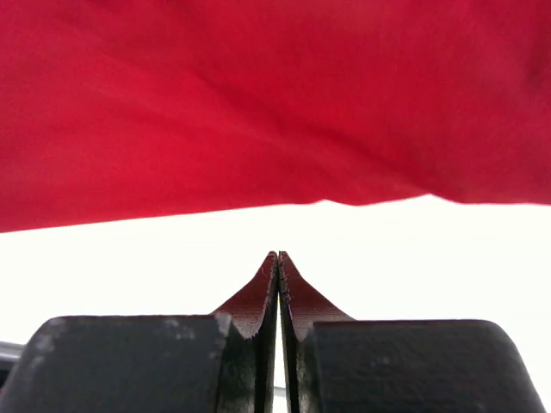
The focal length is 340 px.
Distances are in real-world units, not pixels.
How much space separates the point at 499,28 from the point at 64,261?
0.363 metres

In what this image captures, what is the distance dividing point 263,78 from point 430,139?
0.329 feet

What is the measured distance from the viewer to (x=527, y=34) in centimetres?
15.6

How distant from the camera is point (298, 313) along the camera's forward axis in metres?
0.081

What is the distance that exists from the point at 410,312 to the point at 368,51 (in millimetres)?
180

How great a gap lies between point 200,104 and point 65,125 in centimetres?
10.7

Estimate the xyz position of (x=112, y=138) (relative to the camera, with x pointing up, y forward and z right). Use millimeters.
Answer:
(51, 235, -119)

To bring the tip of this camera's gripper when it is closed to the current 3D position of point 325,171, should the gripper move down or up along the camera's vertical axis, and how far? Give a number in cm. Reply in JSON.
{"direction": "up", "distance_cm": 4.3}

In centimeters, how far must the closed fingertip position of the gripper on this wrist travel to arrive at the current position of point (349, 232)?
9.1

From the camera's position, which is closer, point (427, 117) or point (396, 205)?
point (427, 117)

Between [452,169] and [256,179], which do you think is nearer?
[452,169]

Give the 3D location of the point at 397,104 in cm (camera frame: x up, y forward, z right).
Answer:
(5.9, 18.4, 6.3)

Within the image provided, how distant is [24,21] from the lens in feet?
0.657

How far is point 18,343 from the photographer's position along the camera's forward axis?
0.389 metres

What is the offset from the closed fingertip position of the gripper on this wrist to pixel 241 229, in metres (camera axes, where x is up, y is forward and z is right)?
(0.005, 0.097, -0.028)

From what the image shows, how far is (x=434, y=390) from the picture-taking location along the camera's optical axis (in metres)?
0.030

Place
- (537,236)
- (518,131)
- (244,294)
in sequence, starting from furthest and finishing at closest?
(537,236), (518,131), (244,294)

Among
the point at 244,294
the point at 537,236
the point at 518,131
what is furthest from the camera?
the point at 537,236

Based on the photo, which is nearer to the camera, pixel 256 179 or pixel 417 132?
pixel 417 132

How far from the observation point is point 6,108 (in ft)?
0.758

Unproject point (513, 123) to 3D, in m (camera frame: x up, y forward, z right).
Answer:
(0.047, 0.177, 0.122)

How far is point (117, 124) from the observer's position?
0.229 metres

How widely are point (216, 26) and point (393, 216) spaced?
0.504ft

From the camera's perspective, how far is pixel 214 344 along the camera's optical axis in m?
0.033

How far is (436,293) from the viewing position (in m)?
0.234

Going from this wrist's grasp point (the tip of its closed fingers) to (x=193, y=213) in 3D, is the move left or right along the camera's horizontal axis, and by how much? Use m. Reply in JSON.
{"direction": "left", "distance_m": 0.064}

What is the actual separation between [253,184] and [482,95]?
5.54 inches
